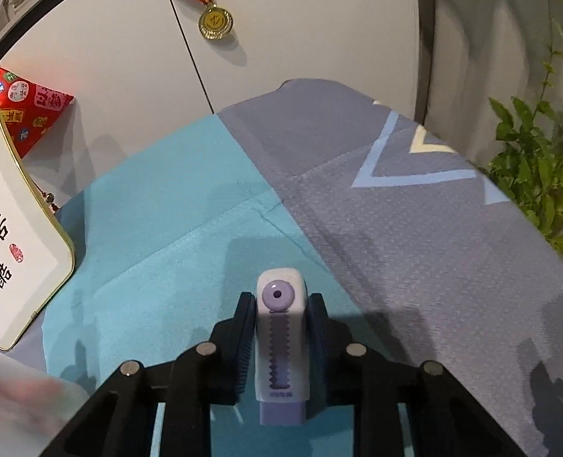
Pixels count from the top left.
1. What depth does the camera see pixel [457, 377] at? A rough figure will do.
0.09 m.
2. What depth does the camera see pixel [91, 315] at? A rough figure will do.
0.15 m.
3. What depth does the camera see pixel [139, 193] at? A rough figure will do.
0.22 m.
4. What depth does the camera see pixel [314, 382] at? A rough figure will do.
0.11 m.
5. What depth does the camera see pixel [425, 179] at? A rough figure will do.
0.17 m.
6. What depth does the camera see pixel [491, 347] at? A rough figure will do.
0.09 m.
